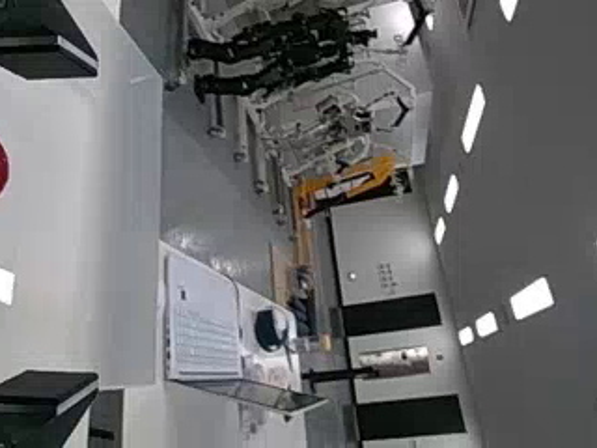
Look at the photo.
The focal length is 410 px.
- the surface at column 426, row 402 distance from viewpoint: 20.6 feet
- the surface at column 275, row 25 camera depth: 9.0 feet
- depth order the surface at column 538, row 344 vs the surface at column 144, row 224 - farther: the surface at column 538, row 344
